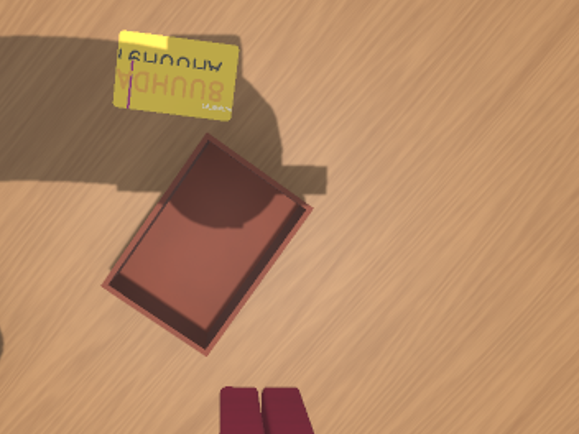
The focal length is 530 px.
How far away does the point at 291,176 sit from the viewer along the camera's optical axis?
1.295ft

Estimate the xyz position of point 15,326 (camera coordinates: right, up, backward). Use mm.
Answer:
(-208, -83, -382)

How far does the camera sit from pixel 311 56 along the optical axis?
0.388 metres

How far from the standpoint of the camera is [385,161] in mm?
402

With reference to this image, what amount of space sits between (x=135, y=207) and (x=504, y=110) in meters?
0.282

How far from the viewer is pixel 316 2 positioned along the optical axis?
0.384m

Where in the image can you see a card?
(175, 76)

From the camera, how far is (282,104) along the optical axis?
15.30 inches

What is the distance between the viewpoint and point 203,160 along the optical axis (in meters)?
0.383

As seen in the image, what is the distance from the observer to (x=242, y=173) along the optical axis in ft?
1.271

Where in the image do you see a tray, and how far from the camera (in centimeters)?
(206,245), 39.0 centimeters

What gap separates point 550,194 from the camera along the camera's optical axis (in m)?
0.419

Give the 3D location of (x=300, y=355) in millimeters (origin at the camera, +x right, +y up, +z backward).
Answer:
(7, -107, -410)
